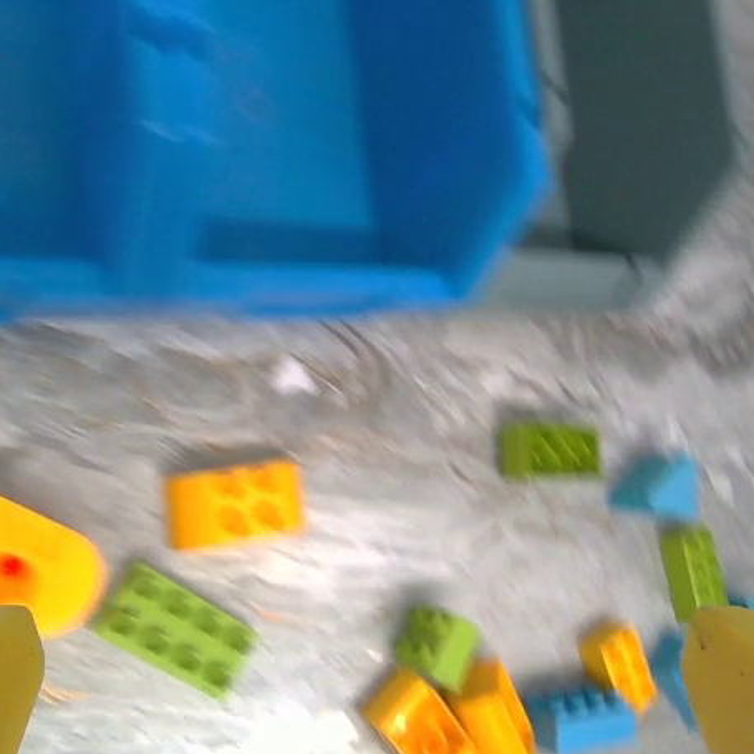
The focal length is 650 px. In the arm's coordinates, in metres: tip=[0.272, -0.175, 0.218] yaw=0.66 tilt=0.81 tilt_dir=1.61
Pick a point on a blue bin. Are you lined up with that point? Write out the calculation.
Blue bin: pixel (29, 158)
Where the gripper would land, going straight down: (103, 564)
Error right in the picture ≈ -0.042 m
Error up in the picture ≈ 0.164 m
Picture right, in the arm's axes = (cos(yaw), sin(yaw)) = (cos(0.66), sin(0.66)) = (0.790, 0.613)
Picture up, in the arm's axes = (-sin(yaw), cos(yaw)) = (-0.613, 0.790)
Move = error right * picture right + error up * picture up = -0.042 * (0.790, 0.613) + 0.164 * (-0.613, 0.790) = (-0.134, 0.104) m
Target = tip + move = (0.272, -0.175) + (-0.134, 0.104) = (0.138, -0.071) m
Length of the move = sqrt((-0.134)^2 + 0.104^2) = 0.170 m
Lined up (within 0.02 m)? 0.170 >= 0.02, so no
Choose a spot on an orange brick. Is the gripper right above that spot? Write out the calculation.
Orange brick: pixel (406, 711)
Where the gripper would land, going straight down: (103, 564)
Error right in the picture ≈ 0.139 m
Error up in the picture ≈ -0.072 m
Picture right, in the arm's axes = (cos(yaw), sin(yaw)) = (cos(0.66), sin(0.66)) = (0.790, 0.613)
Picture up, in the arm's axes = (-sin(yaw), cos(yaw)) = (-0.613, 0.790)
Move = error right * picture right + error up * picture up = 0.139 * (0.790, 0.613) + (-0.072) * (-0.613, 0.790) = (0.154, 0.028) m
Target = tip + move = (0.272, -0.175) + (0.154, 0.028) = (0.426, -0.147) m
Length of the move = sqrt(0.154^2 + 0.028^2) = 0.157 m
Lined up (within 0.02 m)? 0.157 >= 0.02, so no
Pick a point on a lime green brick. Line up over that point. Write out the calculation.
Lime green brick: pixel (686, 547)
Where the gripper would land, going straight down: (103, 564)
Error right in the picture ≈ 0.369 m
Error up in the picture ≈ -0.002 m
Picture right, in the arm's axes = (cos(yaw), sin(yaw)) = (cos(0.66), sin(0.66)) = (0.790, 0.613)
Picture up, in the arm's axes = (-sin(yaw), cos(yaw)) = (-0.613, 0.790)
Move = error right * picture right + error up * picture up = 0.369 * (0.790, 0.613) + (-0.002) * (-0.613, 0.790) = (0.293, 0.225) m
Target = tip + move = (0.272, -0.175) + (0.293, 0.225) = (0.565, 0.050) m
Length of the move = sqrt(0.293^2 + 0.225^2) = 0.369 m
Lined up before the move (within 0.02 m)? 0.369 >= 0.02, so no
